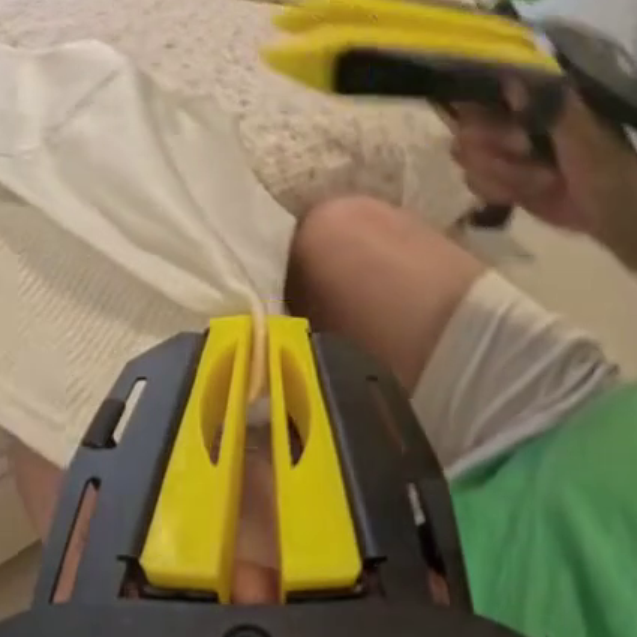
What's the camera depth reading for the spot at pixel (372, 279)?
15.9 inches
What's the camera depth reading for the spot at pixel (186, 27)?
24.2 inches
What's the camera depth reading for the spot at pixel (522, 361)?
14.2 inches
